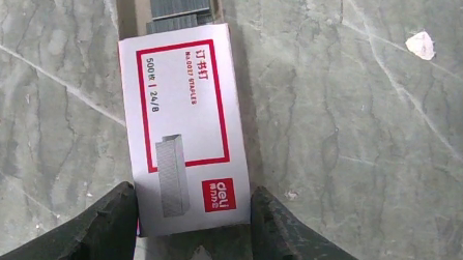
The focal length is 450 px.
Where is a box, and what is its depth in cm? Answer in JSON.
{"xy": [178, 67], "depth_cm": 15.2}
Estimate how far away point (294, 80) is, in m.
0.158
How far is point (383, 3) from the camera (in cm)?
15.9
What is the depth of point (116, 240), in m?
0.120
